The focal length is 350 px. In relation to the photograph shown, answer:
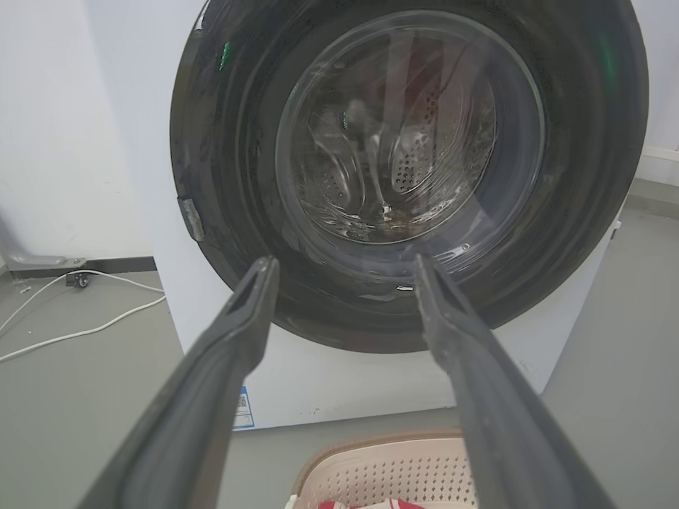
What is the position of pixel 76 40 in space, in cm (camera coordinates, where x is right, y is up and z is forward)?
(-60.6, 49.2, 77.6)

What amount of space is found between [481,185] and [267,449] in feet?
1.856

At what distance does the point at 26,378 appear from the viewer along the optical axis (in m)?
0.785

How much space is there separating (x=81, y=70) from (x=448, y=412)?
1120mm

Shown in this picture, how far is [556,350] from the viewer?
1.948 ft

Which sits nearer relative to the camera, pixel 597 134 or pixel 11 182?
pixel 597 134

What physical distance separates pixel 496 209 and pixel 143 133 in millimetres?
422

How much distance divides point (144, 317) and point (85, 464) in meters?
0.397

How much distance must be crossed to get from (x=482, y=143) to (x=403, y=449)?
0.428 m

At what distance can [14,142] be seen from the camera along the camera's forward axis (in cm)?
89.5

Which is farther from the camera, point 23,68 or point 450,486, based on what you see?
point 23,68

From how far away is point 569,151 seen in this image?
37.3 centimetres

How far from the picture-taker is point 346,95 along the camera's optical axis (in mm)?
391

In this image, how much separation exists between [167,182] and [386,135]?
0.858 feet

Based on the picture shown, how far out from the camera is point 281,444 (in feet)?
2.070

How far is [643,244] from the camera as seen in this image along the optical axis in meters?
1.133

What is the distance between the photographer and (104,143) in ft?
3.012

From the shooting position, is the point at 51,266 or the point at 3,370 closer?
the point at 3,370

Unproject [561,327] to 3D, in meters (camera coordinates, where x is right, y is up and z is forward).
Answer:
(0.372, -0.123, 0.562)

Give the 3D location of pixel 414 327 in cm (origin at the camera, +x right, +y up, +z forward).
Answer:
(10.5, -10.1, 48.1)

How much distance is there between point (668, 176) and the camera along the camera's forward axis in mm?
1375

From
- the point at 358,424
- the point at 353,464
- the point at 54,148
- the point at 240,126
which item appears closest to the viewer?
the point at 240,126

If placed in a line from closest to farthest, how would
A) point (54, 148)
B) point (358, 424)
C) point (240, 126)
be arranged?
point (240, 126)
point (358, 424)
point (54, 148)
